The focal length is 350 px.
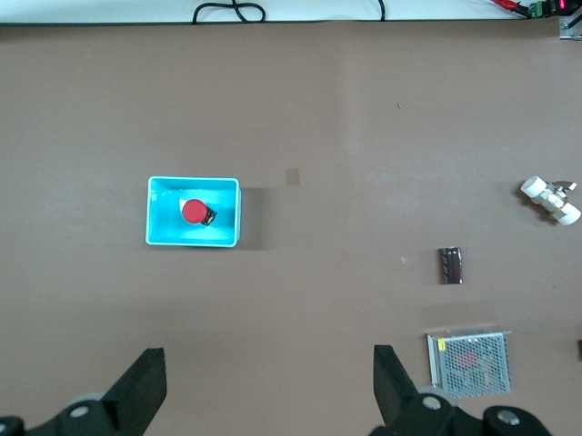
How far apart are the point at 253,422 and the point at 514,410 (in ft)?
1.999

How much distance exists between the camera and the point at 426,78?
628 millimetres

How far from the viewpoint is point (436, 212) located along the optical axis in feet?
2.036

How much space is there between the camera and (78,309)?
621 millimetres

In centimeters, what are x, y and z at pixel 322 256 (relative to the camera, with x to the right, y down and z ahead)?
(5.0, 6.1, 62.0)

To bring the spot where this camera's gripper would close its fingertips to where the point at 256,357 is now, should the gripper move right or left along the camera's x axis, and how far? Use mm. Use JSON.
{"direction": "left", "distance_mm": 54}

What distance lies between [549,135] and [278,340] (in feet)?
1.979

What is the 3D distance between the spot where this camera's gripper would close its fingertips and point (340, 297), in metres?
0.468

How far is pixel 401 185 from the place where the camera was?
62.3 cm

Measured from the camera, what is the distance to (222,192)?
62.4 cm

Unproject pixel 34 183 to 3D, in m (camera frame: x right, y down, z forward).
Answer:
(-0.468, -0.069, 0.630)

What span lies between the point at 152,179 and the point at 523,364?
2.311 feet

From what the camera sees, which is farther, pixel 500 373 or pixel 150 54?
pixel 150 54

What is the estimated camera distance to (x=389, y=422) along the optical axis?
0.387ft

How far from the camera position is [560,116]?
624 millimetres

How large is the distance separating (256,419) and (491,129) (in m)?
0.660

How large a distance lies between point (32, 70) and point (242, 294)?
0.559 meters

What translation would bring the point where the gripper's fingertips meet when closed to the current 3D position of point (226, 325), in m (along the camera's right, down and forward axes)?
(-0.107, 0.120, 0.454)

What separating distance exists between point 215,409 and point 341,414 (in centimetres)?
22.1

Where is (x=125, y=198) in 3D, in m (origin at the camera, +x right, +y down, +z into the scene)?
(-0.300, -0.042, 0.627)

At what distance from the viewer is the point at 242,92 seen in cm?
63.1

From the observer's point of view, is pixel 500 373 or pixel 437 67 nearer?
pixel 500 373

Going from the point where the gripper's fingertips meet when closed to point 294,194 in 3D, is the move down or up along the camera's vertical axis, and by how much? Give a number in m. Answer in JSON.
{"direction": "up", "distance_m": 0.110}

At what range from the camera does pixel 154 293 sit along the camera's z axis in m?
0.621
